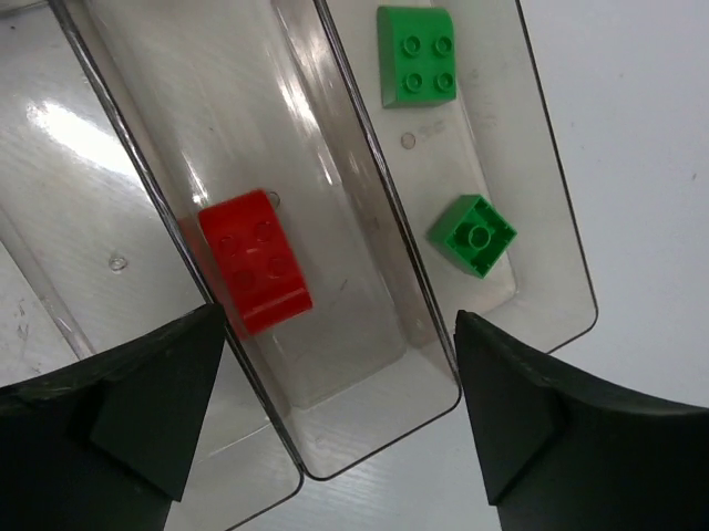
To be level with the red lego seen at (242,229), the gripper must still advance 0.045 m.
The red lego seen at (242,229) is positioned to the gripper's left.
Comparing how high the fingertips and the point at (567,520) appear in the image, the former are higher.
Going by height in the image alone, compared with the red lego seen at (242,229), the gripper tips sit lower.
